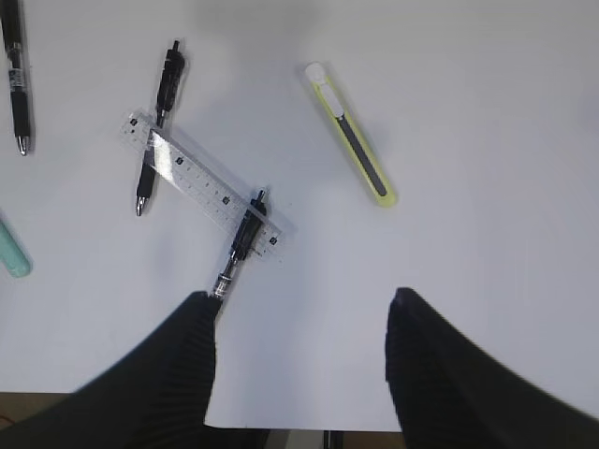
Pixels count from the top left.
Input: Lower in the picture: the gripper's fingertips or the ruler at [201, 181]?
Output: the gripper's fingertips
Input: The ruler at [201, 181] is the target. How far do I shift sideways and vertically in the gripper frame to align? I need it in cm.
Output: 7.1 centimeters left, 6.0 centimeters down
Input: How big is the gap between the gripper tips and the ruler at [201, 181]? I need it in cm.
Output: 26.3 centimeters
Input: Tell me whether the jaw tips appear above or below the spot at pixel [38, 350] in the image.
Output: above
